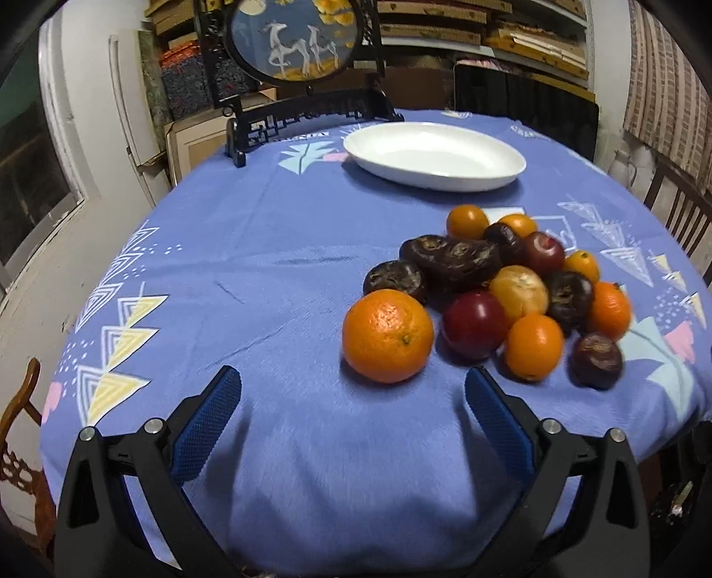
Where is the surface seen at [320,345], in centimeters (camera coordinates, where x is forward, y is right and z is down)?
(16.1, -1.9, 3.2)

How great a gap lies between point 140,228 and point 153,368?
25.6 centimetres

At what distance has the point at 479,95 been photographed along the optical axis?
1101 millimetres

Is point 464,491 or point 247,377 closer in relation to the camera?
point 464,491

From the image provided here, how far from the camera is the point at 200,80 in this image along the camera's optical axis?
0.97m

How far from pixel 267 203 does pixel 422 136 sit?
296mm

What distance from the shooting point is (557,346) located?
0.11 meters

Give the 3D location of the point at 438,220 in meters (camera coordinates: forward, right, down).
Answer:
(0.247, 0.082, -0.069)

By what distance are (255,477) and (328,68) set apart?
665 millimetres

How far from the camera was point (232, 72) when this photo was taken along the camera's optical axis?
0.97 meters

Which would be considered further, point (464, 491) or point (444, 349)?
point (444, 349)

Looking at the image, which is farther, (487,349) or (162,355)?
(162,355)

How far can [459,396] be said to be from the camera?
0.13m

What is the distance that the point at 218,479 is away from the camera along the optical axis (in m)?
0.10

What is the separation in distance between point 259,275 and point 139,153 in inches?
56.75

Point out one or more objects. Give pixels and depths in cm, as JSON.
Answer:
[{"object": "white oval plate", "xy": [433, 155], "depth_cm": 36.8}, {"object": "desk", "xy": [276, 248], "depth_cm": 23.2}, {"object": "big orange", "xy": [388, 335], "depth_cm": 12.1}]

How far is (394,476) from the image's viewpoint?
96 mm

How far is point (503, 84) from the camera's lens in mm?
1013
